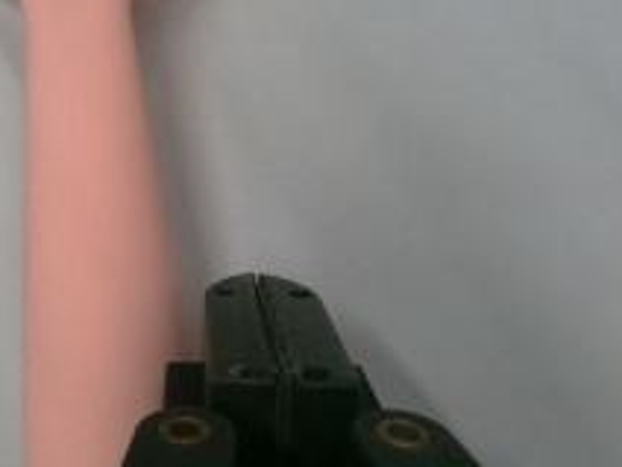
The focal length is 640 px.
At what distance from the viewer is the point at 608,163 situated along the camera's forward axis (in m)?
0.139

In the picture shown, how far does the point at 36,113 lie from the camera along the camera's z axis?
11.1cm

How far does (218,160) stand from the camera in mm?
131

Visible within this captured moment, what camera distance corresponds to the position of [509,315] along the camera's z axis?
12.7 centimetres

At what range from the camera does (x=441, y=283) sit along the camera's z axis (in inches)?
5.03

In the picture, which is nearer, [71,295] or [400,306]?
[71,295]

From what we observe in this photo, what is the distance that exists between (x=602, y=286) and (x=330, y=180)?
5.5 cm

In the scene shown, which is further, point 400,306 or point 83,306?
point 400,306

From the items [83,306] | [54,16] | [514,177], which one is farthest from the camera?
[514,177]

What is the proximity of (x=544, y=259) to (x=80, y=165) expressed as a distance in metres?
0.088

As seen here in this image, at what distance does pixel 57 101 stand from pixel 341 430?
0.249 feet

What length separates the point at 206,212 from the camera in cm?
12.7

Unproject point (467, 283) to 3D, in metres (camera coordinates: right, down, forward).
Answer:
(0.029, 0.010, 0.128)

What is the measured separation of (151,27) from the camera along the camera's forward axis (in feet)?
0.458

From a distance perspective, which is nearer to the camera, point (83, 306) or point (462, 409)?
point (83, 306)

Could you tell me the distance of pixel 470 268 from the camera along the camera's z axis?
12.9 cm

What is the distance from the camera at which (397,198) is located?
0.434 ft

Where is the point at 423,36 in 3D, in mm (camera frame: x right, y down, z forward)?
(23, -41, 145)

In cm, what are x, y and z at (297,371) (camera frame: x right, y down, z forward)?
(-0.2, 1.6, 7.6)

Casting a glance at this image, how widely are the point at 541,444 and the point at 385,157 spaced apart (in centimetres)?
6.1

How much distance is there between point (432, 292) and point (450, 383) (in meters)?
0.017

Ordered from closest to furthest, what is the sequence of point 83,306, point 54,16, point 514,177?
point 83,306 → point 54,16 → point 514,177

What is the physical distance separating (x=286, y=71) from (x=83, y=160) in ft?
0.170
